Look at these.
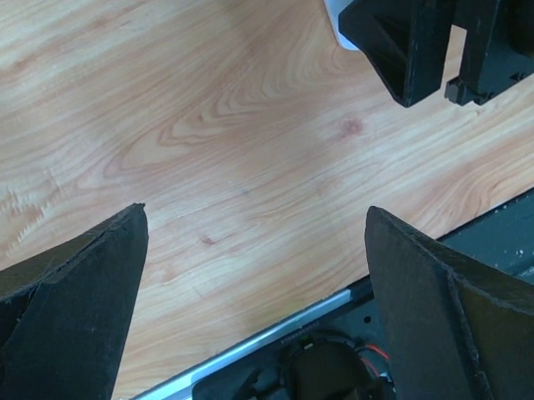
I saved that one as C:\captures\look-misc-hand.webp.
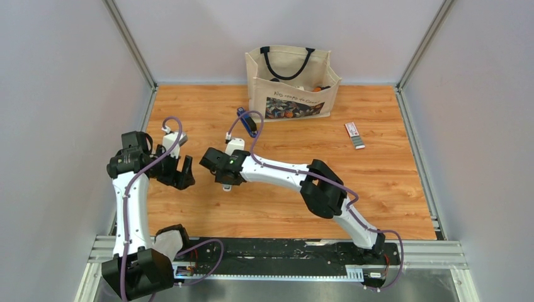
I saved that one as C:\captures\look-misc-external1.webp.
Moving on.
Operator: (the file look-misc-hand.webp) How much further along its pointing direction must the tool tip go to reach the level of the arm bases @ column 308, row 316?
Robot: ~41 mm
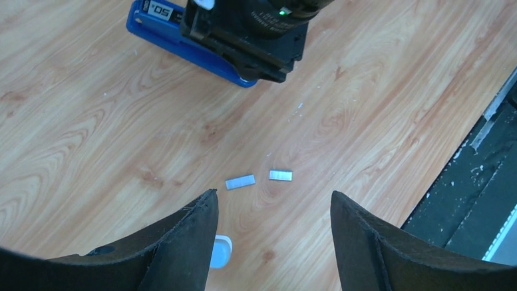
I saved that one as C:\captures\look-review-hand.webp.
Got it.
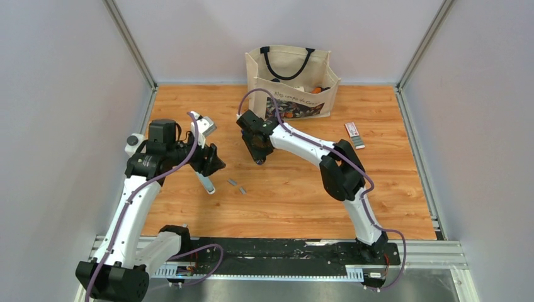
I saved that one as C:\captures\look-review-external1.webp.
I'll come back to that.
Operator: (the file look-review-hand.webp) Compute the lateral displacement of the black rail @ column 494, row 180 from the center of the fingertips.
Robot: 321 mm right
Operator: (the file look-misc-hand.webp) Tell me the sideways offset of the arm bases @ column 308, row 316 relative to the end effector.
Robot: 40 mm right
